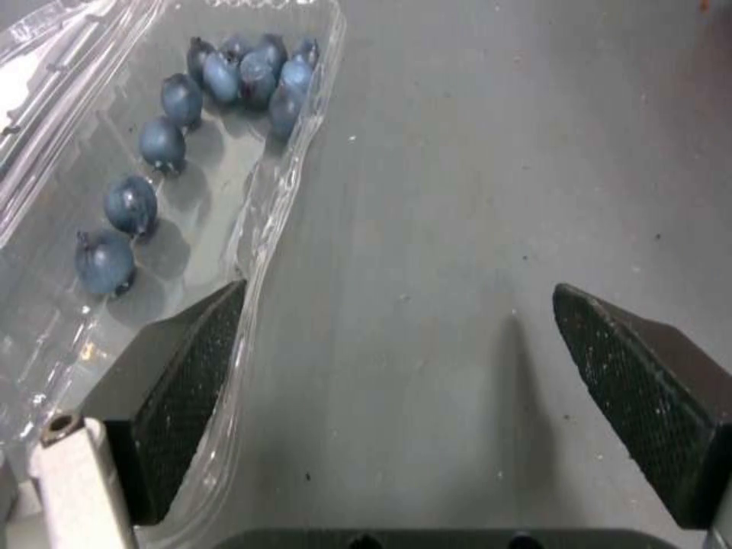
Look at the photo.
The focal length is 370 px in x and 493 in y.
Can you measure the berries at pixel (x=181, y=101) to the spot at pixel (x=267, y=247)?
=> That's roughly 77 mm.
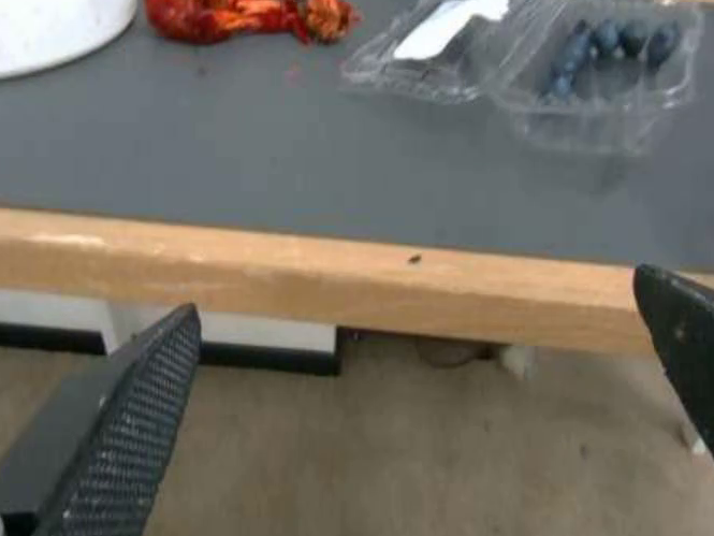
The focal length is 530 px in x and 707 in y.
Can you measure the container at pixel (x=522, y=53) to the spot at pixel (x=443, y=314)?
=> That's roughly 223 mm.
